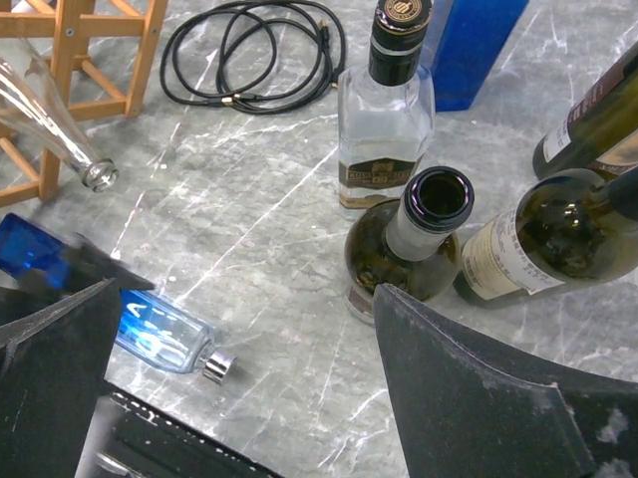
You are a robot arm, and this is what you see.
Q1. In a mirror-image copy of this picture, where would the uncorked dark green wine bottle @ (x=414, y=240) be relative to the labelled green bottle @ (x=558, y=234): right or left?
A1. right

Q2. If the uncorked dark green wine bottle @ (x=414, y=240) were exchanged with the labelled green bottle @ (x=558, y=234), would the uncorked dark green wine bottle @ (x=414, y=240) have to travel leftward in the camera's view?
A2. no

